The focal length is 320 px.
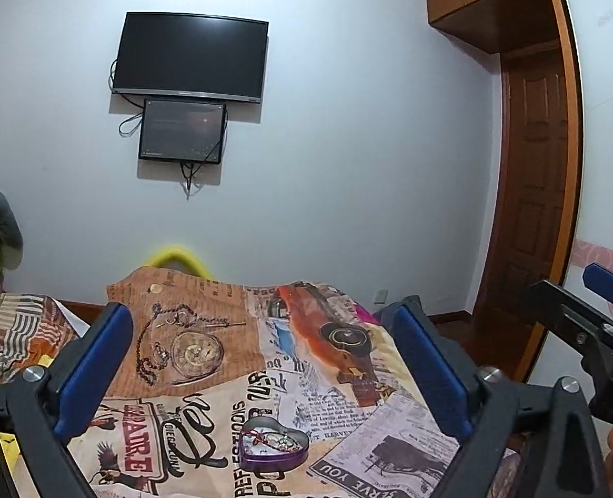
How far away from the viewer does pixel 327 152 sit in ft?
5.36

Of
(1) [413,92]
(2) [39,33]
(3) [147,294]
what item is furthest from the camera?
(1) [413,92]

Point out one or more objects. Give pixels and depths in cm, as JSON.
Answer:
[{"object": "bed", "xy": [372, 408], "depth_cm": 52.7}]

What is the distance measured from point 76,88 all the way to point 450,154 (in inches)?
86.54

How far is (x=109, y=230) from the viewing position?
1.38 meters

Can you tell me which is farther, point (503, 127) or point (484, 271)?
point (484, 271)

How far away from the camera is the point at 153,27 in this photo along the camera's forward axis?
1.13 meters

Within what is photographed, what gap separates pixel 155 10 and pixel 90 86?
0.51 meters

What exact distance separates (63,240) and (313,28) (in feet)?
5.70

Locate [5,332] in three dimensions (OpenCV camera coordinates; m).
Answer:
(-0.922, 0.306, 0.661)

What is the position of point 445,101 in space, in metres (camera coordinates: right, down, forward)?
(0.928, -0.905, 1.790)

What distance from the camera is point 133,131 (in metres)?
1.30

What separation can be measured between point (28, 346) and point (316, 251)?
1425 mm

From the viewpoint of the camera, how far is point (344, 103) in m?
1.59

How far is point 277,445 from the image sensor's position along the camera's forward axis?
1.285ft

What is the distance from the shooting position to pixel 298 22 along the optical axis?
1.40 m

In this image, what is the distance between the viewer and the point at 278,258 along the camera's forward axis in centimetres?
170.1

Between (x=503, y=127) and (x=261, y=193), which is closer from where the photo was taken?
(x=261, y=193)
